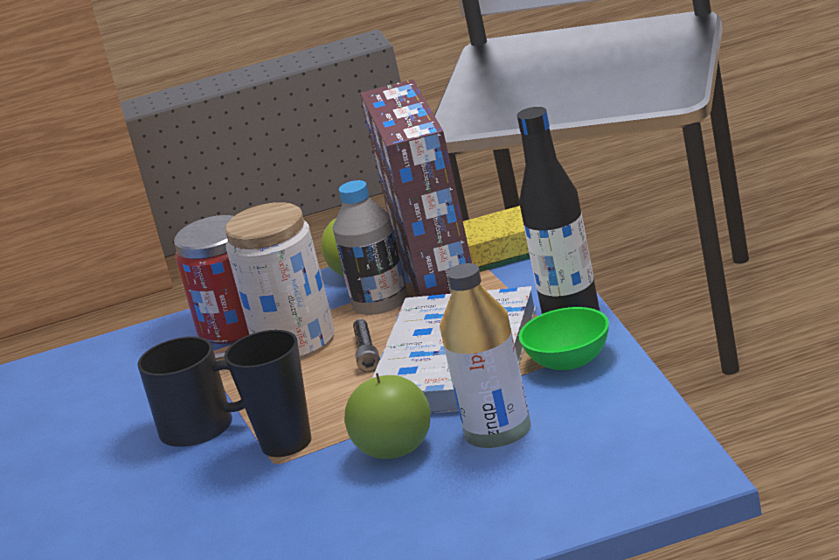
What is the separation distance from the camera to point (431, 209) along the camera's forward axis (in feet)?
7.286

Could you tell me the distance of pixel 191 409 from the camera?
2095 millimetres

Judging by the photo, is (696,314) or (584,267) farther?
(696,314)

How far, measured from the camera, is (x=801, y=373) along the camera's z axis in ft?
10.786

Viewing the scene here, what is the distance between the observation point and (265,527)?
76.67 inches

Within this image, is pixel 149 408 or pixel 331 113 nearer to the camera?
pixel 149 408

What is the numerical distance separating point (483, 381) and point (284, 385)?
19.8cm

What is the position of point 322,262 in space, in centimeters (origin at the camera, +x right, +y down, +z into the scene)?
(-18.6, -3.4, 401.8)

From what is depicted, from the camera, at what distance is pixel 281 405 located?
6.643 ft

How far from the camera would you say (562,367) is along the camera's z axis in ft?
6.807

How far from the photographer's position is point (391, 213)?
7.674ft

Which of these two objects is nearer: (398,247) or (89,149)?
(398,247)

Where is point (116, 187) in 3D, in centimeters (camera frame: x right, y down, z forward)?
(-56.6, -17.2, 394.1)

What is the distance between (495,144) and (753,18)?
1.658m

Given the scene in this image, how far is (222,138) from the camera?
13.508 ft

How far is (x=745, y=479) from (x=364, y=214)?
0.578 metres

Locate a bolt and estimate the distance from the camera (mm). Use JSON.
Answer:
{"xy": [364, 347], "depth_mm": 2169}

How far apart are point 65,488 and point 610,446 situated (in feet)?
1.800
